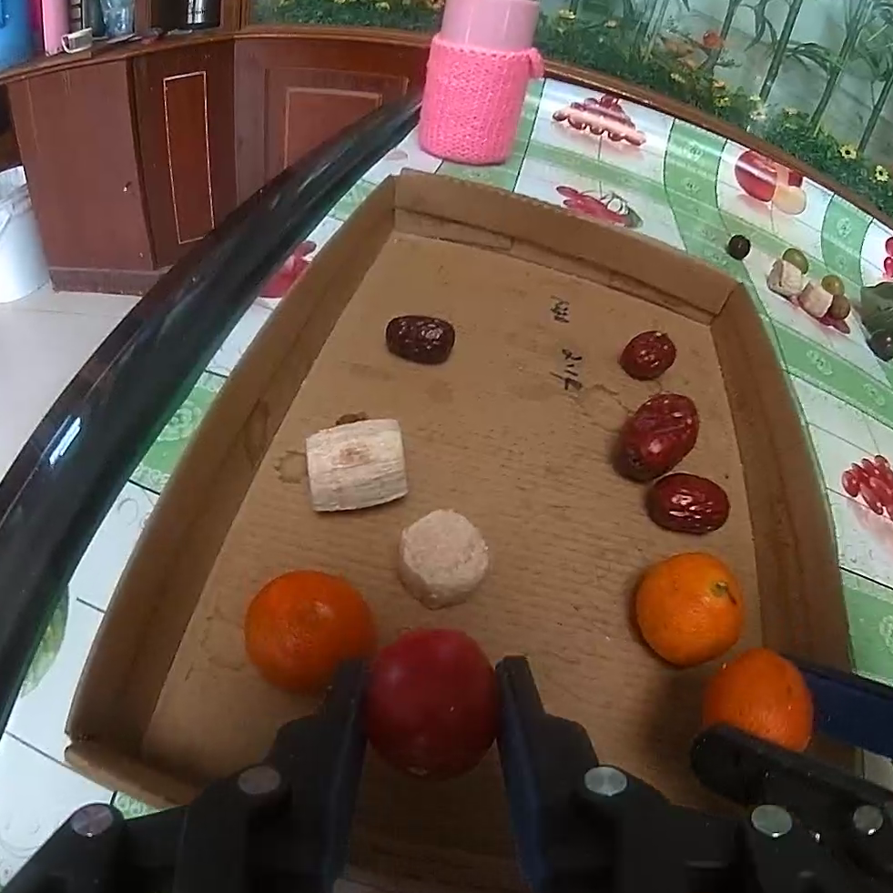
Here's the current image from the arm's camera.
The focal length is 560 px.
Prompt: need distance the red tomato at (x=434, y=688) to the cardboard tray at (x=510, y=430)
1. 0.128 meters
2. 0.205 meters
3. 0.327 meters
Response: 1.

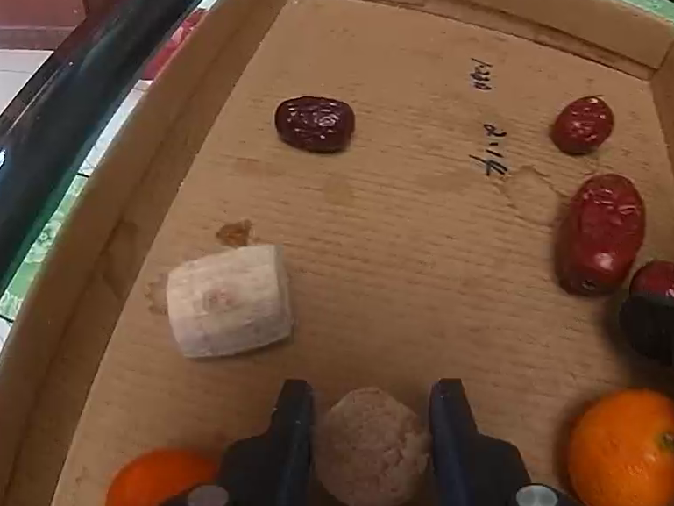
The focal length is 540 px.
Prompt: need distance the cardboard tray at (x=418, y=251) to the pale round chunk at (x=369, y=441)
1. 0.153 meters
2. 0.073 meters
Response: 2.

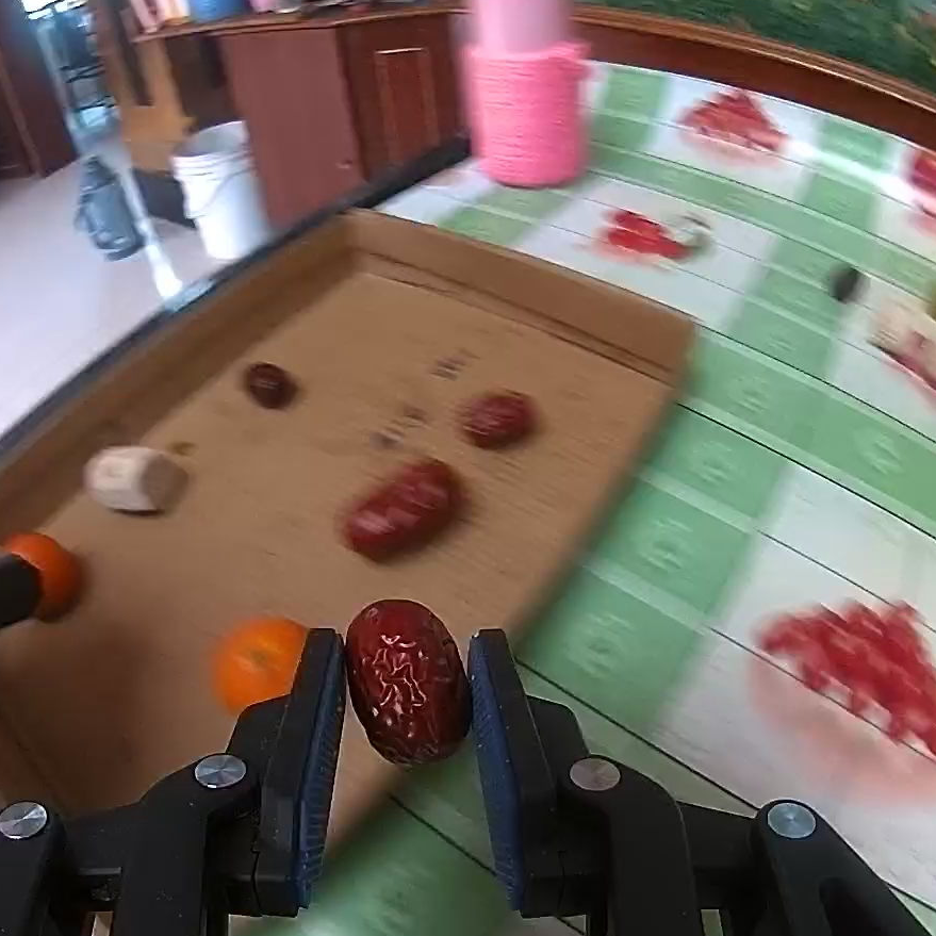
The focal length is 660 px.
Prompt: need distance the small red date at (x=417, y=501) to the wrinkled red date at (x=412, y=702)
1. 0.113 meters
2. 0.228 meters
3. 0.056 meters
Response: 1.

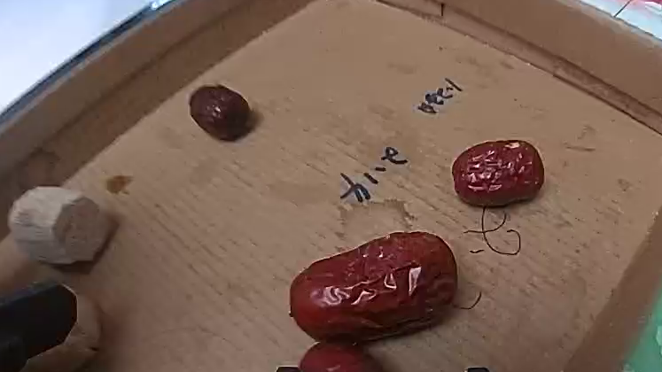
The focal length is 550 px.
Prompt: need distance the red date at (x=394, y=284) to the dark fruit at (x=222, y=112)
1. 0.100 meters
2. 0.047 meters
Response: 1.

